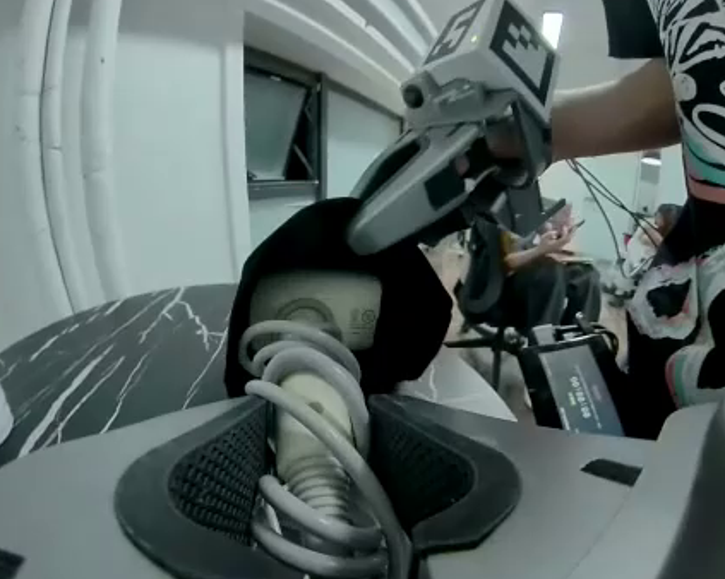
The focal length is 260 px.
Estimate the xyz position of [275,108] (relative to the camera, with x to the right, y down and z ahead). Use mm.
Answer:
(-546, -1225, 1439)

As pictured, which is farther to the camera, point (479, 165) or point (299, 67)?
point (299, 67)

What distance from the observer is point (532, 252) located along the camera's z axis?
964 mm

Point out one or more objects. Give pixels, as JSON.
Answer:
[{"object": "pale hair dryer", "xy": [309, 399]}, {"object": "black cloth bag", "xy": [417, 331]}]

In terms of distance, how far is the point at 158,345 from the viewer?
322 millimetres

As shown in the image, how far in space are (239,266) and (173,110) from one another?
0.735 m

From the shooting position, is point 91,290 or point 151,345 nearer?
point 151,345

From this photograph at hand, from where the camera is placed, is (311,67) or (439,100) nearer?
(439,100)

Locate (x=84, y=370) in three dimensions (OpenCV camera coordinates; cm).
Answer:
(-38.2, 12.7, 23.3)

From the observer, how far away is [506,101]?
0.120 m

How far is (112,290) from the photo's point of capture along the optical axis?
523 mm

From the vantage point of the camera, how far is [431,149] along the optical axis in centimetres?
14.1

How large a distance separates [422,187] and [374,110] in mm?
2813

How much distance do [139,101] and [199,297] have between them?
2.469 ft

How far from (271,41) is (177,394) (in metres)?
1.720

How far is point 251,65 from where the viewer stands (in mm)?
1076

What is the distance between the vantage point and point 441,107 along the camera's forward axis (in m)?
0.147

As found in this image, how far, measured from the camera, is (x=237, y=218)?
1.052 metres
